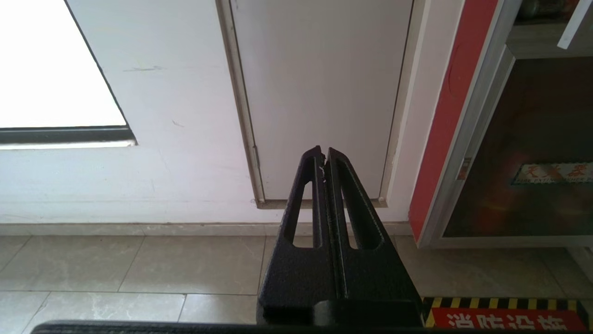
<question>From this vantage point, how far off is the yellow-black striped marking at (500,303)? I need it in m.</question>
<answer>1.12 m, roughly.</answer>
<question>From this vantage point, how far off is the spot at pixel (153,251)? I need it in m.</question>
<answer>1.40 m, roughly.</answer>
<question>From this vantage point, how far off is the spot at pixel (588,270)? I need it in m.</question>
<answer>1.17 m, roughly.</answer>
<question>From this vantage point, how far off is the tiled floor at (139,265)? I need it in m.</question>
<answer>1.35 m, roughly.</answer>
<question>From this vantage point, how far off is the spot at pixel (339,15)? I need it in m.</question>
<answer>0.84 m, roughly.</answer>
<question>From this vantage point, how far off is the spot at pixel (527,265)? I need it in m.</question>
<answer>1.22 m, roughly.</answer>
